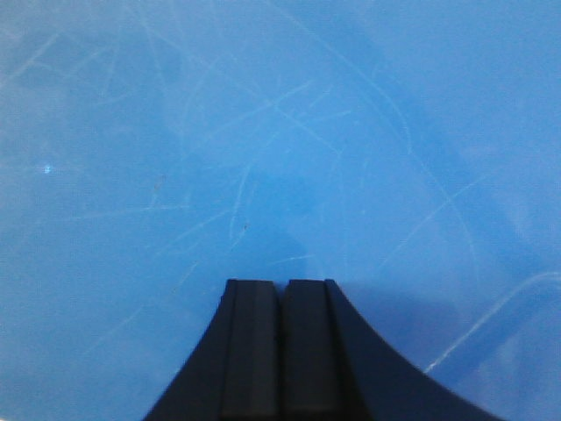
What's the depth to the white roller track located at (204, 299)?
I don't see a white roller track.
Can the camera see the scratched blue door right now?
yes
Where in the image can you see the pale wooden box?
I can't answer that: there isn't a pale wooden box in the photo.
